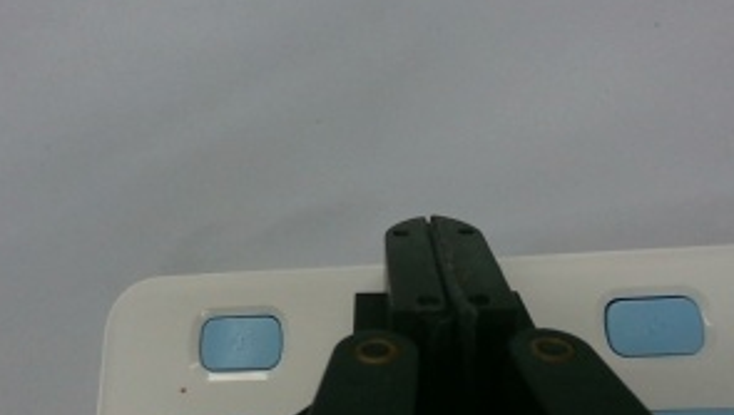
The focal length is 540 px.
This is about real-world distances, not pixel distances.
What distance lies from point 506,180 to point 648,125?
0.136 ft

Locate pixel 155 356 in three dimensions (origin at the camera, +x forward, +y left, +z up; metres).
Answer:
(0.116, 0.046, -0.032)

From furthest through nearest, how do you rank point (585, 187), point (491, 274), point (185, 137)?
1. point (185, 137)
2. point (585, 187)
3. point (491, 274)

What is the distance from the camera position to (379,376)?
66mm

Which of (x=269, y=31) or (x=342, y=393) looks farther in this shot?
(x=269, y=31)

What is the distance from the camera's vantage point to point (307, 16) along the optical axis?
17.1 cm

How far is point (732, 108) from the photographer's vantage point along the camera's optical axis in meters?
0.14

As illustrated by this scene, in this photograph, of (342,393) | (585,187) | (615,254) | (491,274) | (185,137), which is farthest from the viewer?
(185,137)

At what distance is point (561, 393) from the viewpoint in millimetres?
61

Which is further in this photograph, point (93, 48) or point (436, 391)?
point (93, 48)

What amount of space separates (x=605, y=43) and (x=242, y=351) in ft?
0.42

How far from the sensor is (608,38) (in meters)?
0.15

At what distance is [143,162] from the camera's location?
16.5 centimetres

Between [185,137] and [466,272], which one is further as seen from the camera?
[185,137]

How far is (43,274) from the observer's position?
0.16 m

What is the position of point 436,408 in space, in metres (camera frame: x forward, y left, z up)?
(0.078, -0.010, -0.030)

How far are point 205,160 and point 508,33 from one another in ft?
0.32

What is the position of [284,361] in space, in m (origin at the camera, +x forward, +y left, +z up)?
(0.112, 0.017, -0.032)

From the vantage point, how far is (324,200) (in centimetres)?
15.2

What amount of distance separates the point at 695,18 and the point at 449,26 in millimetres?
70

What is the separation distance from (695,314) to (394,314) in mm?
65

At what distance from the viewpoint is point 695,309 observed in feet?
0.34
